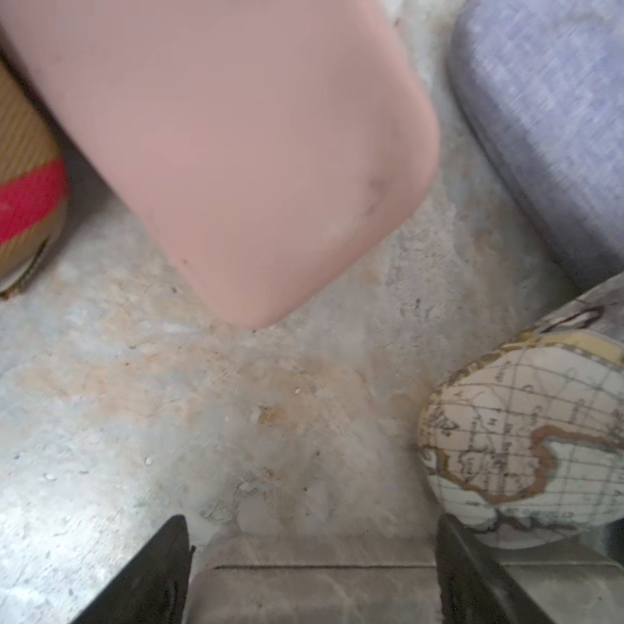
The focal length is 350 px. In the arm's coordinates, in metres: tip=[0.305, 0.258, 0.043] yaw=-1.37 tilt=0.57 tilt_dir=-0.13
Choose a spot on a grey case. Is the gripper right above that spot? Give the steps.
Grey case: at (311, 589)
Where the gripper would land: (293, 490)
Offset right in the image ≈ 0.000 m
Offset up in the image ≈ -0.012 m
Image right, in the arm's axes = (cos(yaw), sin(yaw)) = (cos(-1.37), sin(-1.37)) = (0.199, -0.980)
Image up, in the arm's axes = (-sin(yaw), cos(yaw)) = (0.980, 0.199)
Move = offset right × image right + offset up × image up = 0.000 × (0.199, -0.980) + (-0.012) × (0.980, 0.199) = (-0.012, -0.002) m
Target = tip + move = (0.305, 0.258) + (-0.012, -0.002) = (0.293, 0.256) m
Distance to move = √((-0.012)² + (-0.002)²) = 0.012 m
Lined up (within 0.02 m)? 0.012 < 0.02, so yes
